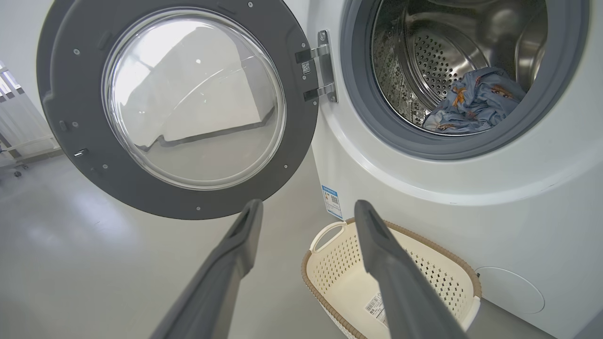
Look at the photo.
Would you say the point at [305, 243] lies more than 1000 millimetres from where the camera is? No.
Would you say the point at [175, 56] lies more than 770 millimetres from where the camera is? No.
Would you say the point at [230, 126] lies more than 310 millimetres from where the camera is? Yes.
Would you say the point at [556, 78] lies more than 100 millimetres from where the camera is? Yes.
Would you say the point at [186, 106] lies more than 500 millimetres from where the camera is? No.
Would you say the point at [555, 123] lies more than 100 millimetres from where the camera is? Yes.
